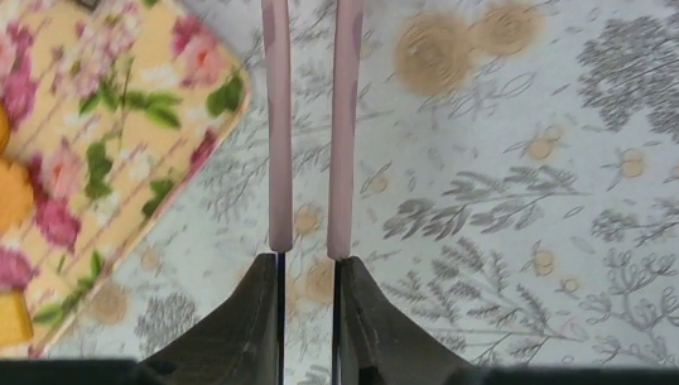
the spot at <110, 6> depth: 331 mm
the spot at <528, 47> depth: 300 mm
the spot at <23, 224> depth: 345 mm
